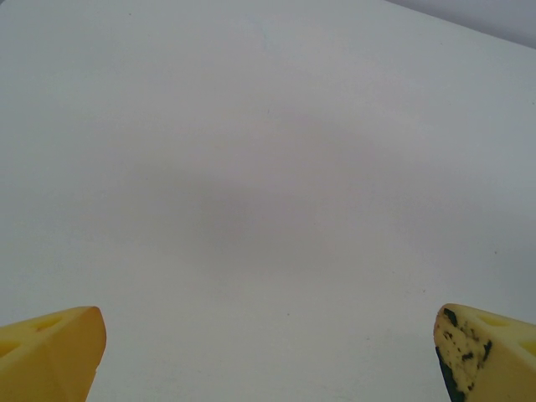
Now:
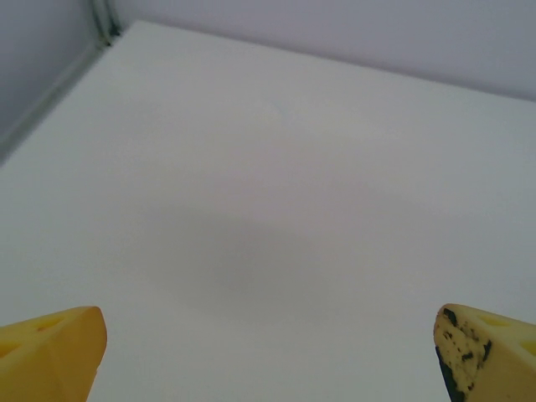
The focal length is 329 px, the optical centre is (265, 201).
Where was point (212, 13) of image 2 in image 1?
out of view
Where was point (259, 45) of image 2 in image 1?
out of view
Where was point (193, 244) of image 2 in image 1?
[161, 166]
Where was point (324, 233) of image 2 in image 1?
[299, 164]
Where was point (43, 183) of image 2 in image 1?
out of view
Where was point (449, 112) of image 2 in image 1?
[439, 50]
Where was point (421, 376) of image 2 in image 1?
[380, 302]
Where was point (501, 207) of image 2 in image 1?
[476, 150]
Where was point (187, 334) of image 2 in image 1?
[153, 255]
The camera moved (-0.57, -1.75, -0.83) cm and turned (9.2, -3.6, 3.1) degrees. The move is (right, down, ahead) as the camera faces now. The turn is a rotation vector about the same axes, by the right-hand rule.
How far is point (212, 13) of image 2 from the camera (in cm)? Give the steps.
Same point in image 1: out of view, so can't triangulate
Depth ≈ 47.1 cm
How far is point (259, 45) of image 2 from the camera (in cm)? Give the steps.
Same point in image 1: out of view, so can't triangulate
Depth ≈ 46.8 cm
